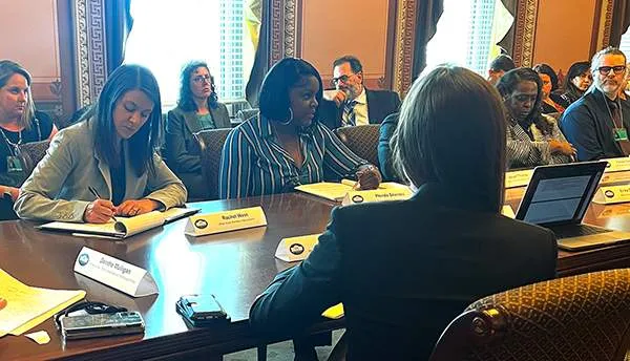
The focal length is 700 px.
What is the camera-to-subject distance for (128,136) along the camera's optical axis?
7.30 ft

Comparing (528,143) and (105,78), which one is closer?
(528,143)

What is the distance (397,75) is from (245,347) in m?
4.58

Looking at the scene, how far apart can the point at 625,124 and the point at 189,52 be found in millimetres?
2865

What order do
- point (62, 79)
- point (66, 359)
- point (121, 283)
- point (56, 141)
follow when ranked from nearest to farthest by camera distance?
point (66, 359)
point (121, 283)
point (56, 141)
point (62, 79)

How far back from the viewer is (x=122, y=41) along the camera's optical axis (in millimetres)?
4395

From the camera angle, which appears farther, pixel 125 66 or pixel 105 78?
pixel 105 78

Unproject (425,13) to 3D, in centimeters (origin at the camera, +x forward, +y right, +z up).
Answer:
(573, 91, 137)

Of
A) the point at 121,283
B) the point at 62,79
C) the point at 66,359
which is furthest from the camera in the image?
the point at 62,79

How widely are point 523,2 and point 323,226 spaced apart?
517cm

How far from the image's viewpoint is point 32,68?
4129mm

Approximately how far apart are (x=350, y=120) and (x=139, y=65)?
2679 mm

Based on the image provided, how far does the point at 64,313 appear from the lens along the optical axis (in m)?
1.33

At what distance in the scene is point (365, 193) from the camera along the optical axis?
7.66ft

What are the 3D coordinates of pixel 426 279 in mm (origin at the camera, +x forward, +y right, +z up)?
(1198, 191, -170)

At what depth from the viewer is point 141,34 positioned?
15.3ft

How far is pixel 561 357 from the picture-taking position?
103 cm

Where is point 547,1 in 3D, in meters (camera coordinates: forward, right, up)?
(6.74, 2.24, 1.72)

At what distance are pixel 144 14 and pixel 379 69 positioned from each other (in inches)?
76.4

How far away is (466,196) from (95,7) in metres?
3.62

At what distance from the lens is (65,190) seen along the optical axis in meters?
2.20

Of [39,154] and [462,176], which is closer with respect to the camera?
[462,176]

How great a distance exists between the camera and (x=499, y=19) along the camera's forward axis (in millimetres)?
6469
